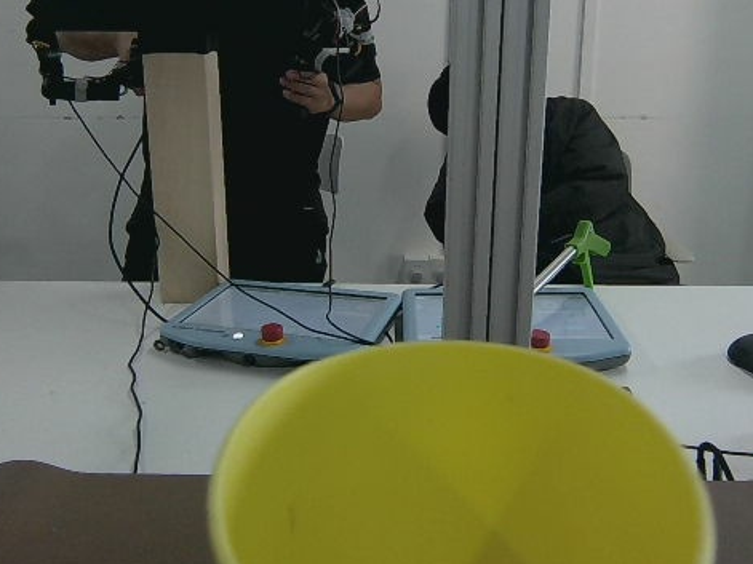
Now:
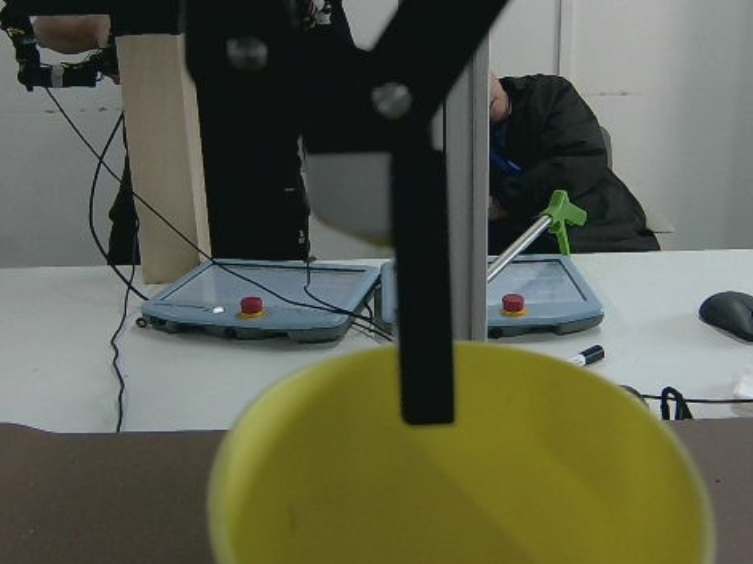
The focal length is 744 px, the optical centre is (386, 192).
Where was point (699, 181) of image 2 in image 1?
[717, 207]
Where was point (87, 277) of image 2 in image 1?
[103, 293]
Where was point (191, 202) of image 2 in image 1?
[211, 222]
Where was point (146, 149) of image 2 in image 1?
[168, 167]
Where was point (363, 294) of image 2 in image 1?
[385, 323]
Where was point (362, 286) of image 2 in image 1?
[383, 315]
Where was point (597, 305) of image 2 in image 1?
[624, 344]
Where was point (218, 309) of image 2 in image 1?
[237, 334]
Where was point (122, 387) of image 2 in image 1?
[140, 415]
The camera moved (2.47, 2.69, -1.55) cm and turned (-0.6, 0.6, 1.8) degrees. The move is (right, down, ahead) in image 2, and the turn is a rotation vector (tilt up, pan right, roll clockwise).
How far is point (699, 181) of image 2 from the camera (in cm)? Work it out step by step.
Same point in image 1: (717, 207)
Lens distortion: small
Corrected for the turn = (717, 207) rotated by (0.6, -0.6, -1.8) degrees = (708, 189)
Disparity in x = 708 - 699 = 9 px, too small to triangulate
Depth ~ 256.2 cm
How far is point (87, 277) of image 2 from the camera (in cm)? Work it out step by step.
Same point in image 1: (103, 293)
Lens distortion: small
Corrected for the turn = (103, 293) rotated by (0.6, -0.6, -1.8) degrees = (98, 294)
Disparity in y = 294 - 277 = 17 px
Pixels from centre = 294 - 192 = 102 px
Depth = (focal length * move down - pixels from centre * move ahead) / disparity = (744 * 2.69 - 102 * (-1.55)) / 17 = (2001.36 - (-158.1)) / 17 = 2159.46 / 17 = 127.0 cm
